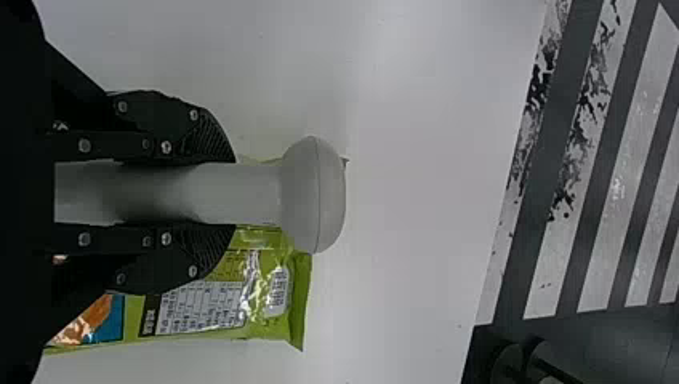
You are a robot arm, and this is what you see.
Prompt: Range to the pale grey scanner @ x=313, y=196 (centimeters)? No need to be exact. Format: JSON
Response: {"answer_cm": 18}

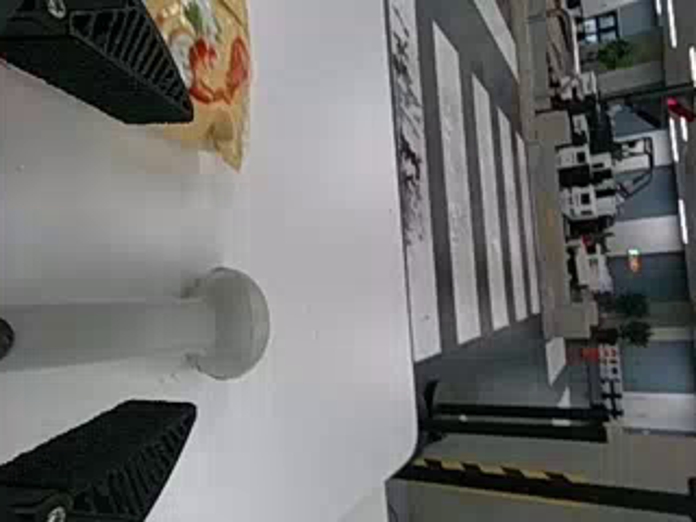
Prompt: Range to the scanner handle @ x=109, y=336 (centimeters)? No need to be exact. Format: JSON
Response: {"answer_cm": 23}

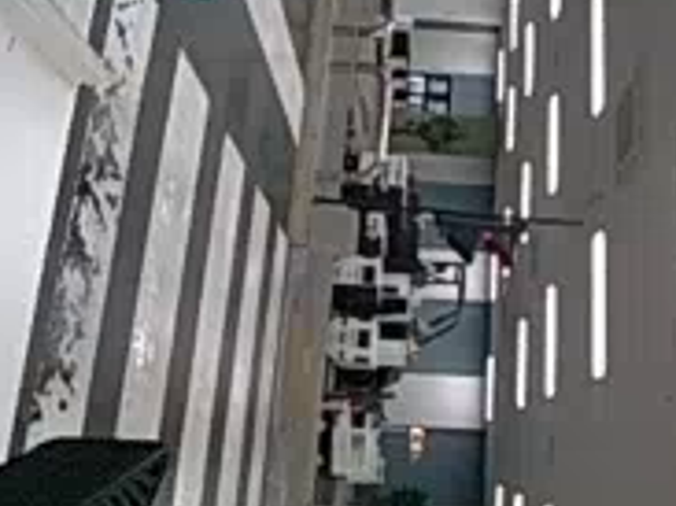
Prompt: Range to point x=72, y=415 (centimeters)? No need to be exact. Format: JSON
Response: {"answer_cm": 285}

